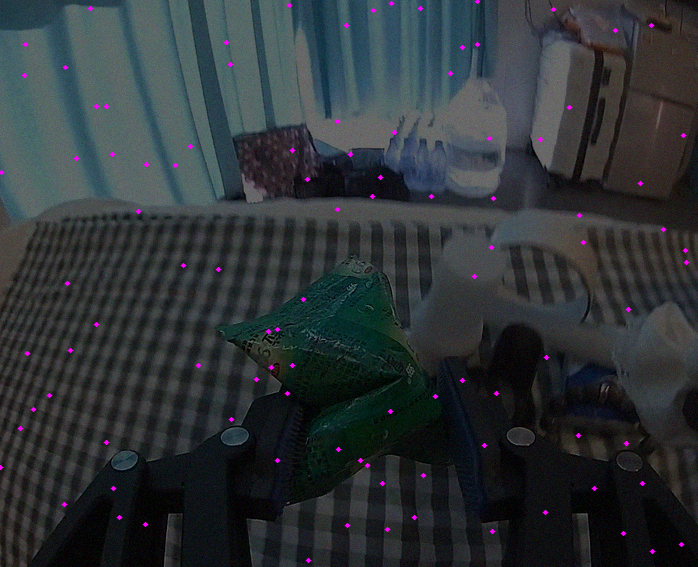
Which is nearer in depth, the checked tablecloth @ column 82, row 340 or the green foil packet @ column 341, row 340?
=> Looks like the green foil packet.
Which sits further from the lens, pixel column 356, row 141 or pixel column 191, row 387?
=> That's pixel column 356, row 141.
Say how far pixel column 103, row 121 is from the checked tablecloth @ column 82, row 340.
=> I get 60.5 centimeters.
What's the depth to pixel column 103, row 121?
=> About 62.8 centimeters from the camera.
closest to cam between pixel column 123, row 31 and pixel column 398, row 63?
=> I'd say pixel column 123, row 31.
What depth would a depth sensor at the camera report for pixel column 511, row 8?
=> 124.5 centimeters.
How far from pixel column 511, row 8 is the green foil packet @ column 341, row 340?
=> Somewhere around 183.2 centimeters.
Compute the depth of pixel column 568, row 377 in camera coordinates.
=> Looks like 20.3 centimeters.
